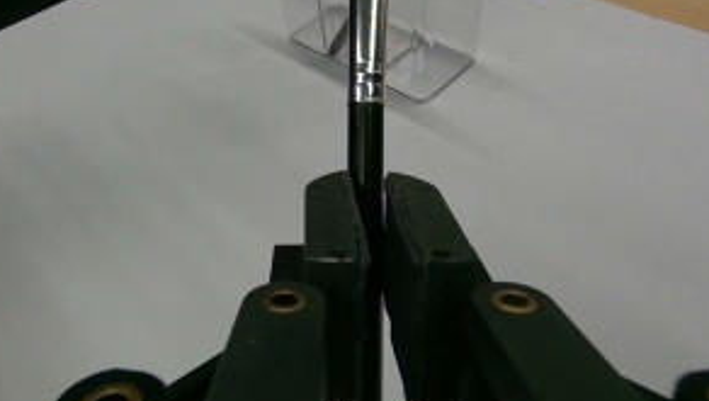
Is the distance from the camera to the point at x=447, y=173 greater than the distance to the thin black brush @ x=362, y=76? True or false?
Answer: True.
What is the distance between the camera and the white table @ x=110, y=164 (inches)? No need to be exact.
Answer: 12 in.
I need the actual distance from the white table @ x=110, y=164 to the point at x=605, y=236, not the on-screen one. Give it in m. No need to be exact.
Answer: 0.28 m.
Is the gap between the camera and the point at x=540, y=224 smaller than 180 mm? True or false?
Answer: False.
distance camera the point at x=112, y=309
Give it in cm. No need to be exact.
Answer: 25 cm.
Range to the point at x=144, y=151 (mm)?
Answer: 318 mm.
